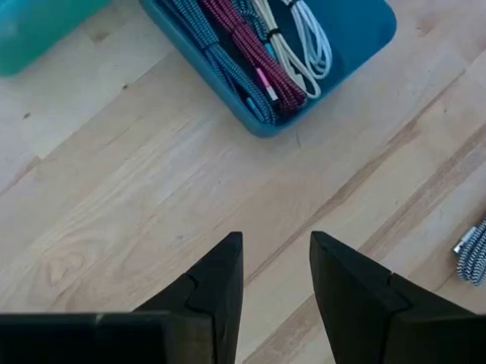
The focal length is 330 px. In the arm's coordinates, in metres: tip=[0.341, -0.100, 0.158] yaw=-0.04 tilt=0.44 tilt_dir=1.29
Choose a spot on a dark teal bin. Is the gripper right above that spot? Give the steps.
Dark teal bin: at (363, 40)
Going straight down, the gripper lands at: (236, 224)
Error right in the image: about 0.100 m
Error up in the image: about 0.147 m
Image right, in the arm's axes = (cos(yaw), sin(yaw)) = (cos(-0.04), sin(-0.04)) = (0.999, -0.040)
Image up, in the arm's axes = (-sin(yaw), cos(yaw)) = (0.040, 0.999)
Move = error right * image right + error up * image up = 0.100 * (0.999, -0.040) + 0.147 * (0.040, 0.999) = (0.106, 0.143) m
Goal = tip + move = (0.341, -0.100) + (0.106, 0.143) = (0.447, 0.043) m
Length of the move = sqrt(0.106^2 + 0.143^2) = 0.178 m
Lined up (within 0.02 m)? 0.178 >= 0.02, so no
